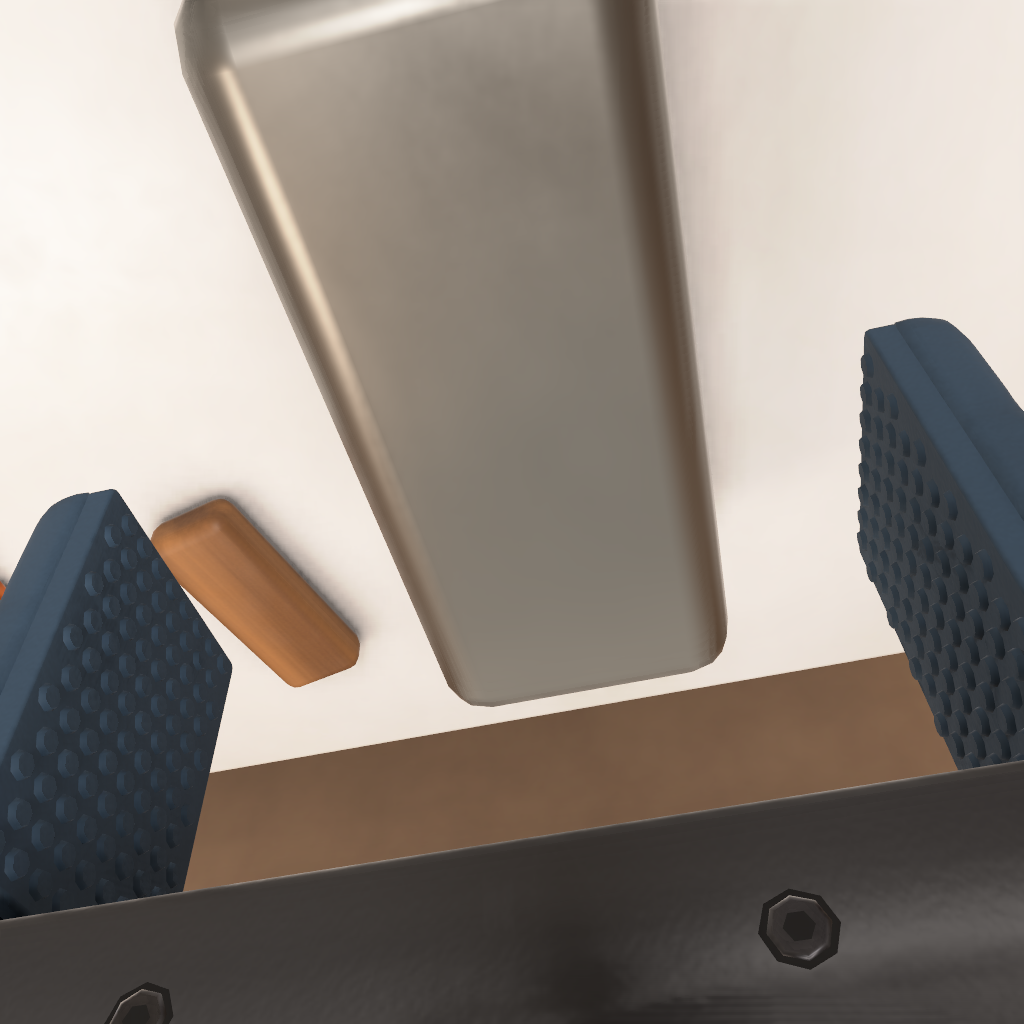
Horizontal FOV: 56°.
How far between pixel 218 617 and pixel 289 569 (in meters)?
0.056

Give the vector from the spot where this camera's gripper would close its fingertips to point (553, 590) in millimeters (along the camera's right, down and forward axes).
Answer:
(21, 37, 333)

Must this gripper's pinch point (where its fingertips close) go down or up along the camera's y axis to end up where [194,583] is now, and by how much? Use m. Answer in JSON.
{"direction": "down", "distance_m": 0.044}

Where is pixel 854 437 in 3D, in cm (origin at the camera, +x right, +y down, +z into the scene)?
(21.0, -4.6, 58.8)

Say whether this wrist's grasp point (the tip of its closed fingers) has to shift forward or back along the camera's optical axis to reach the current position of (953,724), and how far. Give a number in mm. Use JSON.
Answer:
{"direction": "back", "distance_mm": 25}

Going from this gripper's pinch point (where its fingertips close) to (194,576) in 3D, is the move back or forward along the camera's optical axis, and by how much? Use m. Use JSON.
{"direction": "forward", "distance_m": 0.469}

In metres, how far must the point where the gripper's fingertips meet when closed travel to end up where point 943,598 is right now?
0.056

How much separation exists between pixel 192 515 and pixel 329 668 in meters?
0.148

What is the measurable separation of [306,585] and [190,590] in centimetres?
7.3

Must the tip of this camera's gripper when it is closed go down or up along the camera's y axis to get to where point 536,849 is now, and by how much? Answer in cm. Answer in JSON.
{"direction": "down", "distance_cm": 2.2}

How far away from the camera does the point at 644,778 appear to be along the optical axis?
89.6cm

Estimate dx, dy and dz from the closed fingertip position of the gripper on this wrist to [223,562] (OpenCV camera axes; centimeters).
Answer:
(-17.8, 3.0, 46.2)

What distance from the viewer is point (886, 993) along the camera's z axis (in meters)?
0.055

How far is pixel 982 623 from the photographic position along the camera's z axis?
0.093m

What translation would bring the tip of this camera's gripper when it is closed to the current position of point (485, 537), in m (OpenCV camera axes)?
(-0.011, 0.011, 0.308)

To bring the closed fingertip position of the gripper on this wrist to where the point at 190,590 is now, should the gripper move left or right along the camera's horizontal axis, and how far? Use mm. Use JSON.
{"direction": "left", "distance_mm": 203}

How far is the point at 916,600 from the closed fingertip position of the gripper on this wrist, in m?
0.053

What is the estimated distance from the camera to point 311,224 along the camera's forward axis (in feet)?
1.105

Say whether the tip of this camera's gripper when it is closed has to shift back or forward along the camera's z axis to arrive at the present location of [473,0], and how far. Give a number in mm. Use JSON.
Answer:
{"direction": "forward", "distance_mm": 161}

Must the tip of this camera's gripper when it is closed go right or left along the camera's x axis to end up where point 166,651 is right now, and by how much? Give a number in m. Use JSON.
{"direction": "left", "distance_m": 0.046}
